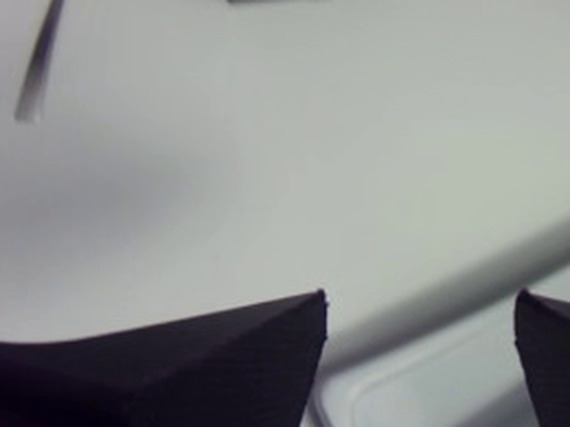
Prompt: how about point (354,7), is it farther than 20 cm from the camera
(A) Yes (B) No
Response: A

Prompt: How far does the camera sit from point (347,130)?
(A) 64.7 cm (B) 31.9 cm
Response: B

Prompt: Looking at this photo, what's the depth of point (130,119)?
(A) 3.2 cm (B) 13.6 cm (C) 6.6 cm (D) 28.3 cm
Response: D

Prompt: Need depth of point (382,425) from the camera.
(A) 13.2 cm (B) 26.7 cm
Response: B

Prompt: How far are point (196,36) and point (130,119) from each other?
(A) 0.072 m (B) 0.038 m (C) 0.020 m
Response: A

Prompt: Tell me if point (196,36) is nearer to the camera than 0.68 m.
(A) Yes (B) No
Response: A

